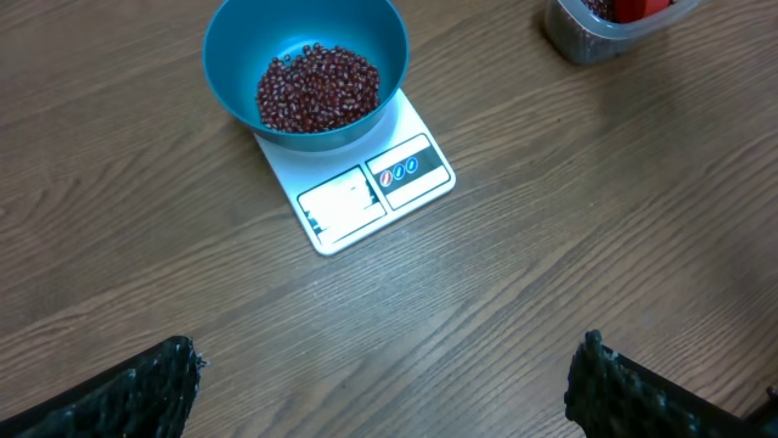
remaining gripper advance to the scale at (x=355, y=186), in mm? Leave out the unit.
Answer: 279
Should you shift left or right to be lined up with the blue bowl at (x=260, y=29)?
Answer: left
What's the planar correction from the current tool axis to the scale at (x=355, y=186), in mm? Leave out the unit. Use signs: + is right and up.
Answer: (-33, -65)
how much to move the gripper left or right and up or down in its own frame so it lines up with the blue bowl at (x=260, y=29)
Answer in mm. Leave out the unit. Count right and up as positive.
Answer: (-122, 70)
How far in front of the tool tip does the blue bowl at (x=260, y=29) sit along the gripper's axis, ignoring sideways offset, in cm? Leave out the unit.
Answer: 33.6
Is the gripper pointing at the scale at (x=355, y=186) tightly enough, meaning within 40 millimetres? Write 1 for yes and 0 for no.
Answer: 0
